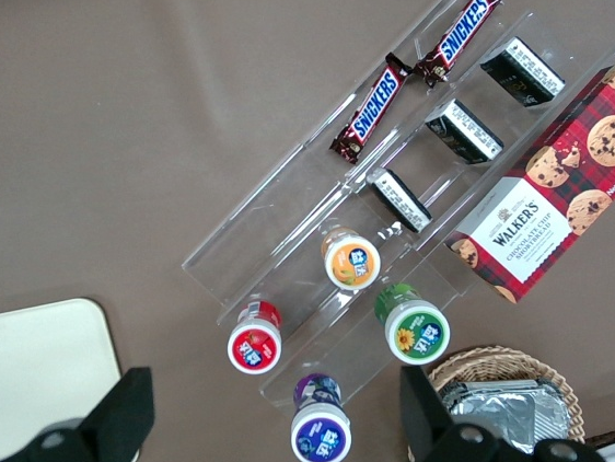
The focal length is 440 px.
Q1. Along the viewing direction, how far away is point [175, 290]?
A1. Its depth is about 0.579 metres.

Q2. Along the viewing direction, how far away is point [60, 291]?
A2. Its depth is about 0.572 metres.

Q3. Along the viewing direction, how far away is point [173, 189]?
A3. Its depth is about 0.561 metres.

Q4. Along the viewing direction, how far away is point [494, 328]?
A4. Its depth is about 0.601 metres.

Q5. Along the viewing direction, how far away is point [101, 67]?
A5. Its depth is about 0.538 metres.

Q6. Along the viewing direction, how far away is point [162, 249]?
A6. Its depth is about 0.570 metres.

